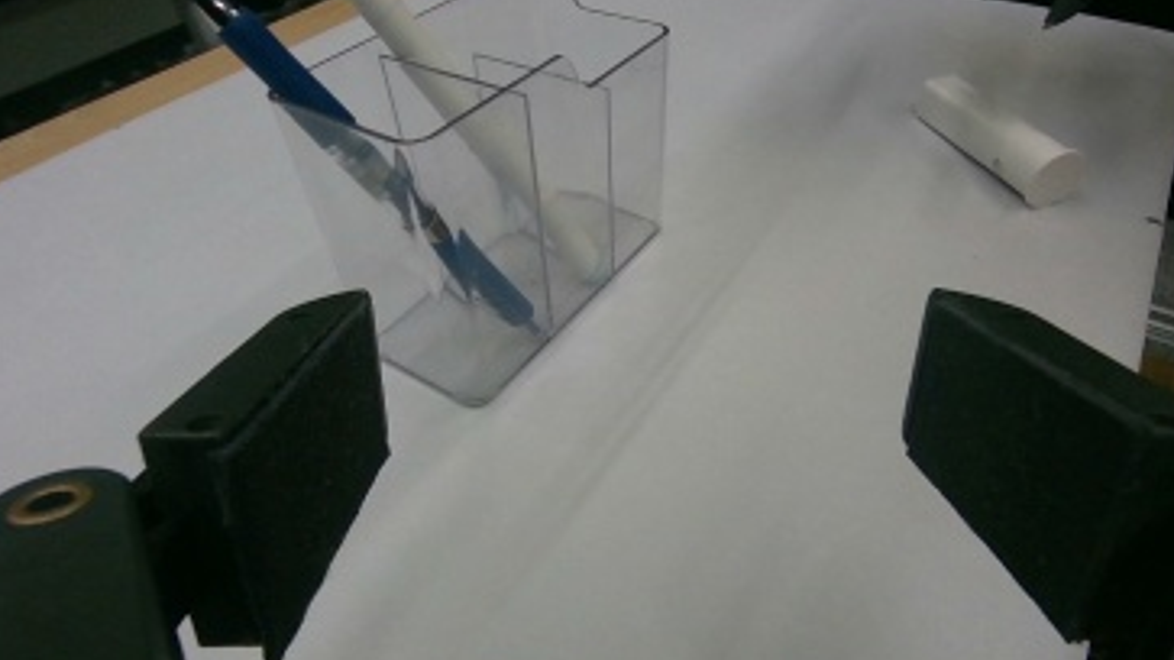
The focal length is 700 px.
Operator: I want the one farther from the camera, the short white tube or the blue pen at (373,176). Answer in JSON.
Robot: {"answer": "short white tube"}
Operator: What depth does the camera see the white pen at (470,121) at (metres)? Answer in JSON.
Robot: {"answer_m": 0.181}
